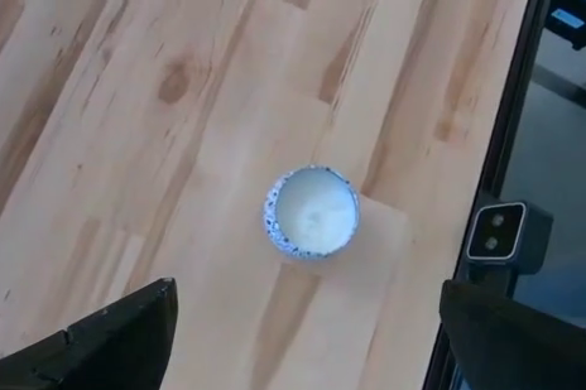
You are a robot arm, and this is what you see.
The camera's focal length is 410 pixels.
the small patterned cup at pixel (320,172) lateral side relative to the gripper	right
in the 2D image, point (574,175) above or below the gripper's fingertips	above
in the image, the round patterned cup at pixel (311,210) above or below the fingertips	above
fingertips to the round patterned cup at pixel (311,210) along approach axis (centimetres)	17
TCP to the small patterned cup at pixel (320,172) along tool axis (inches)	7
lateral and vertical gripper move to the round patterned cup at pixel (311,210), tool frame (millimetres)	right by 17; down by 26
